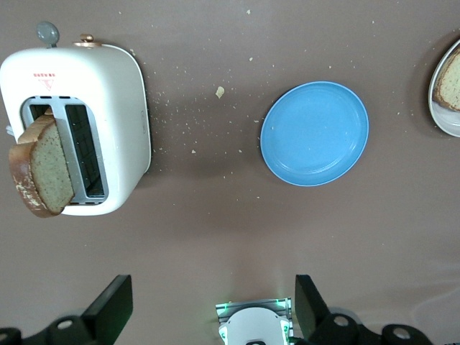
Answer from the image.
Q: For the plate at [315, 129] to come early in a sideways sweep across the picture, which side should the sweep start on, left or right?
A: right
Q: Suppose the image is cut in two down the middle and only the right piece is saved. Is the toaster in the saved piece?
A: no
